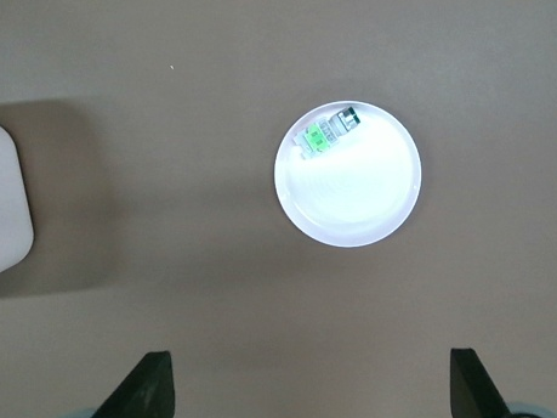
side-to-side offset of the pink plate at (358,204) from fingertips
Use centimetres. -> right by 4cm
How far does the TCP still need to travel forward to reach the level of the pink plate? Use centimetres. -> approx. 45cm
